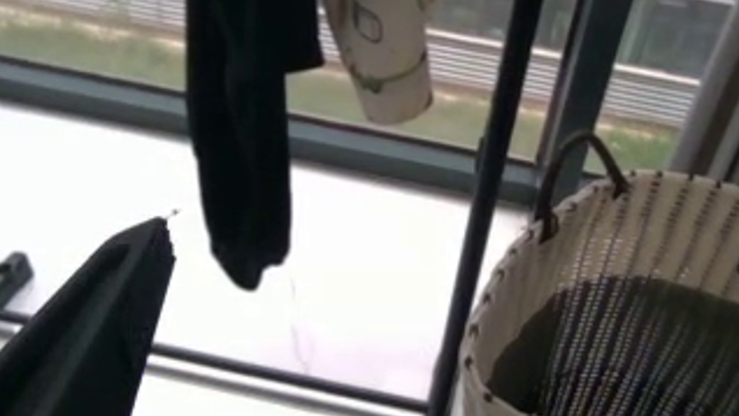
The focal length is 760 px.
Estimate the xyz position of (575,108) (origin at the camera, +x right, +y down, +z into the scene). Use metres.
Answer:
(0.372, -0.178, 1.359)

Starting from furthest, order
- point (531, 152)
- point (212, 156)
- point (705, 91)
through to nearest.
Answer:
point (531, 152) → point (705, 91) → point (212, 156)

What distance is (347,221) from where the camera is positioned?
148.3cm

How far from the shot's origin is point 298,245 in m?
1.404

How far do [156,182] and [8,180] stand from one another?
0.909ft

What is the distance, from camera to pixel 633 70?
4.655 feet

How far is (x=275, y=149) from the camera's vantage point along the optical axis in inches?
29.43

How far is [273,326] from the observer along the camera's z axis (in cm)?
123.0

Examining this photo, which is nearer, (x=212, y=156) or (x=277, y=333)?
(x=212, y=156)

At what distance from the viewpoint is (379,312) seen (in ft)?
4.208

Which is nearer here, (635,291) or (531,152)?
(635,291)

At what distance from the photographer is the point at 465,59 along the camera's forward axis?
5.041ft

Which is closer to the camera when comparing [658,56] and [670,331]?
[670,331]

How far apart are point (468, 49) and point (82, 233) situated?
0.815 m

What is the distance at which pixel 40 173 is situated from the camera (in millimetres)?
1504

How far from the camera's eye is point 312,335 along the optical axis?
4.015ft

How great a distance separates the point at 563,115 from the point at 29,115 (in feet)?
3.713

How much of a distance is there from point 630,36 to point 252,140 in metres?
0.903

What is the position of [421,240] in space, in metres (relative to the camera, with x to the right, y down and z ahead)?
(0.104, 0.064, 1.455)

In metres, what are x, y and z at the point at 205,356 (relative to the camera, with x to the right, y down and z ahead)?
(-0.242, 0.222, 1.119)

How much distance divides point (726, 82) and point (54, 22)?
4.513 feet

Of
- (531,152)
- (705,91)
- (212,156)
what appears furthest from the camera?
(531,152)

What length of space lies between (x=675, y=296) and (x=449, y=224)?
632 millimetres
